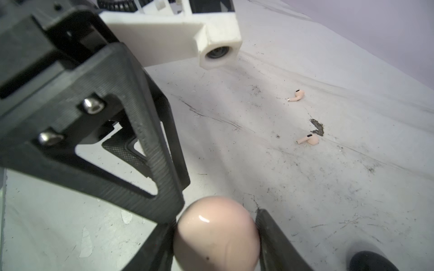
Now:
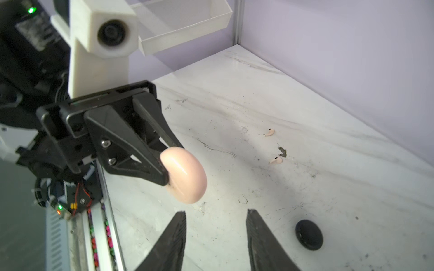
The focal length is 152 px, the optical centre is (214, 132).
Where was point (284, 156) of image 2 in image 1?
[320, 134]
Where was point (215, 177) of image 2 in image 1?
[204, 162]
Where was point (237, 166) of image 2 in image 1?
[243, 145]
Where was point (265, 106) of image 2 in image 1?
[288, 59]
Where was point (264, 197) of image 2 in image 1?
[289, 202]
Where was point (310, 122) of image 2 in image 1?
[357, 86]
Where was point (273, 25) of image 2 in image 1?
out of view
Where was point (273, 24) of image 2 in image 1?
out of view
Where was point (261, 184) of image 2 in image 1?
[282, 179]
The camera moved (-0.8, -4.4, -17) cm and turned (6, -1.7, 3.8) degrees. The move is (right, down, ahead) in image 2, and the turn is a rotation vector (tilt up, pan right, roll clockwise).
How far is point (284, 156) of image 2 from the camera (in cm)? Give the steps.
Match in image 1: (320, 134)
Lens distortion: small
Without the rotation = (320, 134) rotated by (-6, 1.7, -3.8) degrees = (328, 143)
Shift in x = 328 − 284 = 44 px
Pixels from centre = 328 − 214 = 114 px
Depth = (focal length × move right − pixels from centre × move ahead) ÷ shift = (152 × (-0.8) − 114 × (-17)) ÷ 44 = (-121.6 − (-1938)) ÷ 44 = 1816.4 ÷ 44 = 41.3 cm
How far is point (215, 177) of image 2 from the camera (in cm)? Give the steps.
Match in image 1: (204, 162)
Lens distortion: small
Without the rotation = (204, 162) rotated by (-6, 1.7, -3.8) degrees = (211, 179)
Shift in x = 211 − 215 = -4 px, too small to triangulate
Depth by eye ≈ 38.9 cm
